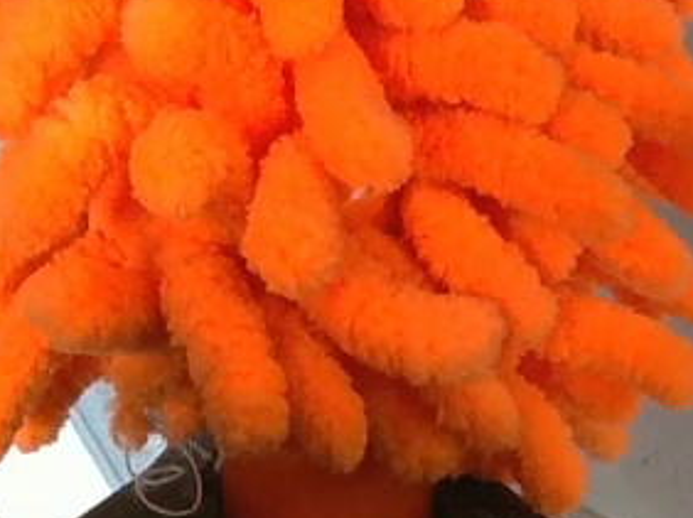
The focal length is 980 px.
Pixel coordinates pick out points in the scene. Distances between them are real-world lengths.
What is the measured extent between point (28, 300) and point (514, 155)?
49 millimetres

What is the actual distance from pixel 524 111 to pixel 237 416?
40 millimetres

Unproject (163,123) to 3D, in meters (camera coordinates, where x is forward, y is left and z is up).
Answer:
(0.088, 0.016, 0.012)

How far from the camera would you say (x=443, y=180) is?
0.101 metres

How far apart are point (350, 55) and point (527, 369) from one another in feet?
0.141

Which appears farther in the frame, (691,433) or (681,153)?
(691,433)

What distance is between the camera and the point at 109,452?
0.233 m

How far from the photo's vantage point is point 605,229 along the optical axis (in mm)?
99

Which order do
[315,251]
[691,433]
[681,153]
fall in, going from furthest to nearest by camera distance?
[691,433]
[681,153]
[315,251]

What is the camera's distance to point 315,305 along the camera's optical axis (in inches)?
3.70

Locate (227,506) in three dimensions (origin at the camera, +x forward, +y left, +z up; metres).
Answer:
(0.103, 0.013, -0.027)

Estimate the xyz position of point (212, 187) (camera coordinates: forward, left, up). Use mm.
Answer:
(87, 12, 6)

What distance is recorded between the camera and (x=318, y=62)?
0.298ft

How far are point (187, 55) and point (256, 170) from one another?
0.012 m

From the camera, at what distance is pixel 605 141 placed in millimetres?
100

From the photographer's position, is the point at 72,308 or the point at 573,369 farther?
the point at 573,369

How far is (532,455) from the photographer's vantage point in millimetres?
108

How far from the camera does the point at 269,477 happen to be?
0.335ft

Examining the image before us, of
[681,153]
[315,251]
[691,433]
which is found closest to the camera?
[315,251]

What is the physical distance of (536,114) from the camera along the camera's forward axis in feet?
0.312
